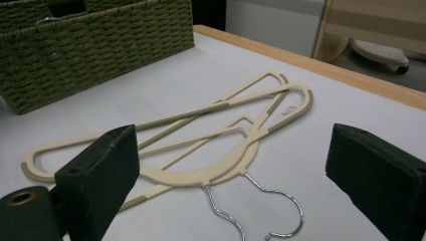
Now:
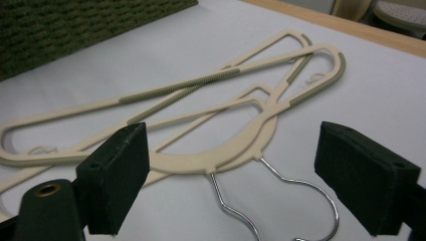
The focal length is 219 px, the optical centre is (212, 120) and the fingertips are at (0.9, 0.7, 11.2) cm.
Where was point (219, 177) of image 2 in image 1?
[212, 189]
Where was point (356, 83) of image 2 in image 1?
[321, 114]
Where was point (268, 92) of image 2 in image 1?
[252, 122]
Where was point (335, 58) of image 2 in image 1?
[305, 94]
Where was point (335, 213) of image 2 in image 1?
[300, 214]
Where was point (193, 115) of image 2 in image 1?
[191, 140]
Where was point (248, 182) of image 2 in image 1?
[235, 192]
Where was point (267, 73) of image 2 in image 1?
[251, 106]
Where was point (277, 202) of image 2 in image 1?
[257, 207]
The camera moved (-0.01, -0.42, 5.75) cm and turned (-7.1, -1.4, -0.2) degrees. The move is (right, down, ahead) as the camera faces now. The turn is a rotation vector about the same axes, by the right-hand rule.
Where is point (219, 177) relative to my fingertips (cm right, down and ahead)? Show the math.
In image 1: (212, 189)
Lens distortion: small
Without the rotation = (212, 189) rotated by (7.1, 1.4, 0.2) degrees = (217, 160)
Shift in y = 160 - 177 = -17 px
Pixels from centre = 160 - 120 = 40 px
Depth = (focal length * move down - pixels from centre * move ahead) / shift = (219 * (-0.42) - 40 * 5.75) / (-17) = (-91.98 - 230) / (-17) = -321.98 / (-17) = 18.9 cm
Right of the camera = (x - centre x) * depth / focal length = (219 - 212) * 18.9 / 219 = 0.6 cm
Down from the camera = (y - centre y) * depth / focal length = (177 - 120) * 18.9 / 219 = 4.9 cm
From the fingertips = (right, down, depth) - fingertips = (0.6, 4.9, 18.9) - (0.9, 0.7, 11.2) = (-0.3, 4.2, 7.7) cm
Between the fingers? no
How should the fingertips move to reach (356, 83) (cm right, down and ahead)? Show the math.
In image 1: (321, 114)
Lens distortion: small
Without the rotation = (321, 114) rotated by (7.1, 1.4, 0.2) degrees = (329, 87)
Shift in x = 329 - 356 = -27 px
Pixels from centre = 329 - 212 = 117 px
Depth = (focal length * move right - pixels from centre * move ahead) / shift = (219 * (-0.01) - 117 * 5.75) / (-27) = (-2.19 - 672.75) / (-27) = -674.94 / (-27) = 25.0 cm
Right of the camera = (x - centre x) * depth / focal length = (356 - 212) * 25.0 / 219 = 16.4 cm
Down from the camera = (y - centre y) * depth / focal length = (83 - 120) * 25.0 / 219 = -4.2 cm
From the fingertips = (right, down, depth) - fingertips = (16.4, -4.2, 25.0) - (0.9, 0.7, 11.2) = (15.5, -4.9, 13.8) cm
Between the fingers? no
